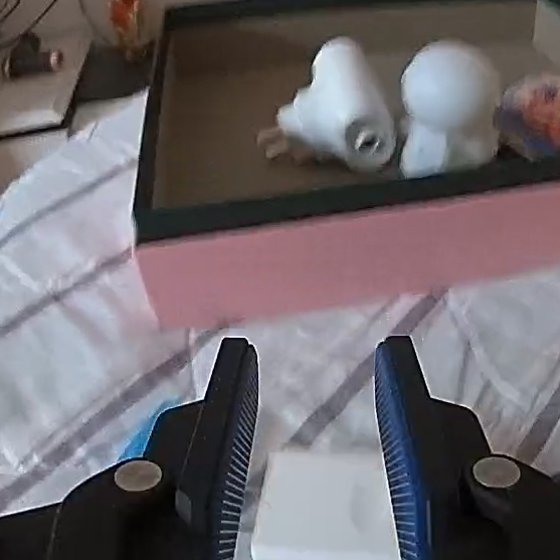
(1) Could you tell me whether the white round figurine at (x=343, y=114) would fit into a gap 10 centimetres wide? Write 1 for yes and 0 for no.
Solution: 1
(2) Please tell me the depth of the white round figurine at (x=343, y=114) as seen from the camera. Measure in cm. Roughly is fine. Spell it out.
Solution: Twenty-nine centimetres.
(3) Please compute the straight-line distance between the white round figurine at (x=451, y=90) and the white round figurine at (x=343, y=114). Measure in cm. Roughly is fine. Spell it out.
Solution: Five centimetres.
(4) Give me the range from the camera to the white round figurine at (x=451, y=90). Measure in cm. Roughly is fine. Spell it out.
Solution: Twenty-seven centimetres.
